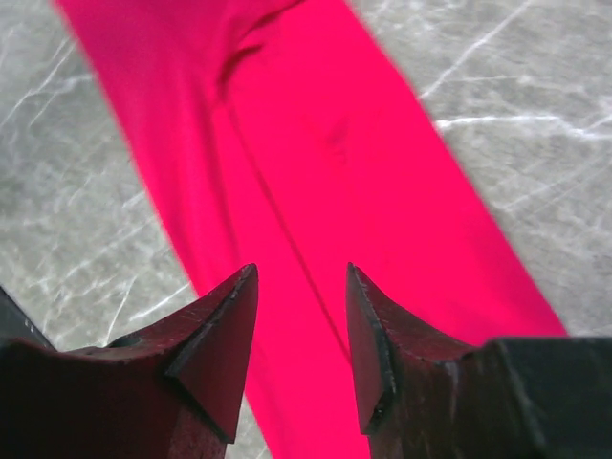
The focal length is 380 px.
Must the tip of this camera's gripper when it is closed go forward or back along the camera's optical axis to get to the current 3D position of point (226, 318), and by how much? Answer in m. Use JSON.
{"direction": "back", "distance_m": 0.053}

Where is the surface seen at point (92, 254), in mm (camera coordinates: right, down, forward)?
(-241, 30, 406)

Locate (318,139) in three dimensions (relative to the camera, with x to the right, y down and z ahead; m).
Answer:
(0.004, -0.073, 0.312)

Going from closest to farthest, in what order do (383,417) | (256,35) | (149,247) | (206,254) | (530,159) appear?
(383,417) < (530,159) < (256,35) < (206,254) < (149,247)

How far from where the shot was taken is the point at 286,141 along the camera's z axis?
322 millimetres

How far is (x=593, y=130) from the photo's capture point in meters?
0.255

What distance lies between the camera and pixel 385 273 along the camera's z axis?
1.000ft

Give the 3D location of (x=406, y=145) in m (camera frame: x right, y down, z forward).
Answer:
(0.072, -0.063, 0.291)

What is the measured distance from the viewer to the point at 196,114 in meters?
0.347

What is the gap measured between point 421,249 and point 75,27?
414 mm

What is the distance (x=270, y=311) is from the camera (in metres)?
0.336

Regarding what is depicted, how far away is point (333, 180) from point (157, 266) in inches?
7.97

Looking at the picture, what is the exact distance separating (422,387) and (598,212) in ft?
0.920

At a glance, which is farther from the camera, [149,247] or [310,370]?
[149,247]

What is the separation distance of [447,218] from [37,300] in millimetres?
463

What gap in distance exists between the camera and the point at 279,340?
0.335 meters

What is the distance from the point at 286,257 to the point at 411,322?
24.4 cm

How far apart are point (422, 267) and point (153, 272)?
0.861ft

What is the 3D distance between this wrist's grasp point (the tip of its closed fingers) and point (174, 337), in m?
0.075

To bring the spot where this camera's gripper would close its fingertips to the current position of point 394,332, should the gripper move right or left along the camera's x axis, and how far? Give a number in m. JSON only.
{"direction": "right", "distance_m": 0.023}

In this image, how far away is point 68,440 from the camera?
0.042 meters

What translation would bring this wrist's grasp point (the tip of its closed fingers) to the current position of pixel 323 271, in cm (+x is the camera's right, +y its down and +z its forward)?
(1.4, 1.8, 17.0)

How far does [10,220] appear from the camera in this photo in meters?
0.445

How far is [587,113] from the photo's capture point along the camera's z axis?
256 mm

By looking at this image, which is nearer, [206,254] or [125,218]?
[206,254]

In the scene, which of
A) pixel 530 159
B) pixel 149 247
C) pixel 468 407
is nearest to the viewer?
pixel 468 407

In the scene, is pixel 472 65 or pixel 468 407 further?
pixel 472 65
